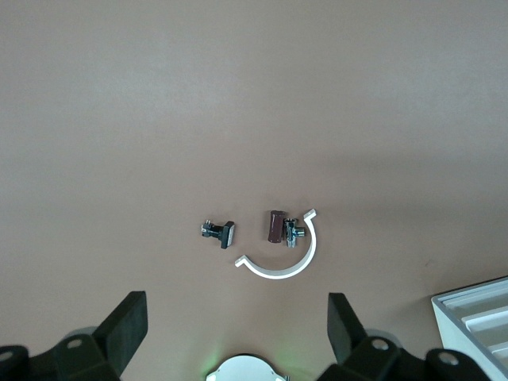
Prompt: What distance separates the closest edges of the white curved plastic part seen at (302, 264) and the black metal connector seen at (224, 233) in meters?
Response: roughly 0.04 m

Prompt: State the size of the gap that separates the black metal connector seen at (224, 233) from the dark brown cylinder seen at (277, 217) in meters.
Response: roughly 0.07 m

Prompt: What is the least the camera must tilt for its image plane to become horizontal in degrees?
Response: roughly 13 degrees

